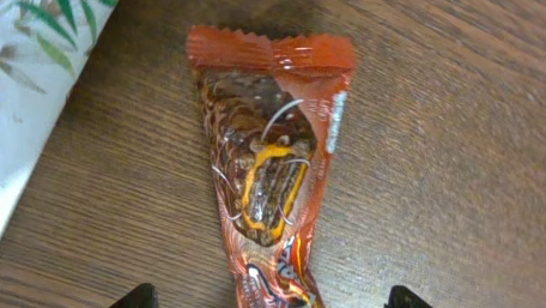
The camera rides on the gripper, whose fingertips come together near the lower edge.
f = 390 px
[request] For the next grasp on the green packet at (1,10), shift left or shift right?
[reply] left
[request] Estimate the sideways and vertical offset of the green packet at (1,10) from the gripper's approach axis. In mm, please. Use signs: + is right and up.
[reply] -67, 66
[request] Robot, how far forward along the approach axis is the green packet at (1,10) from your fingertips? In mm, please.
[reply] 30
